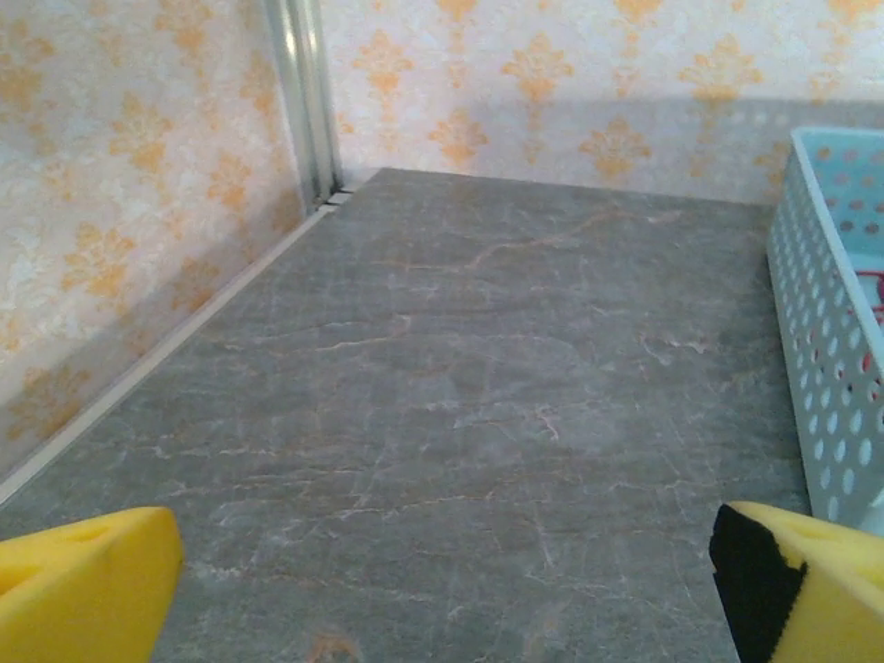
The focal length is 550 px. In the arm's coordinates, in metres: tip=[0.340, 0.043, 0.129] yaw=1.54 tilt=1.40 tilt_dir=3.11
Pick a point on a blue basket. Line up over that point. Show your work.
Blue basket: pixel (826, 234)
Going straight down, the gripper lands: below the image
Offset right in the image ≈ 0.174 m
Offset up in the image ≈ 0.168 m
Image right, in the arm's axes = (cos(yaw), sin(yaw)) = (cos(1.54), sin(1.54)) = (0.031, 1.000)
Image up, in the arm's axes = (-sin(yaw), cos(yaw)) = (-1.000, 0.031)
Move = offset right × image right + offset up × image up = 0.174 × (0.031, 1.000) + 0.168 × (-1.000, 0.031) = (-0.163, 0.179) m
Target = tip + move = (0.340, 0.043) + (-0.163, 0.179) = (0.177, 0.222) m
Distance to move = √((-0.163)² + 0.179²) = 0.242 m
Lined up before moving (within 0.02 m)? 0.242 ≥ 0.02, so no
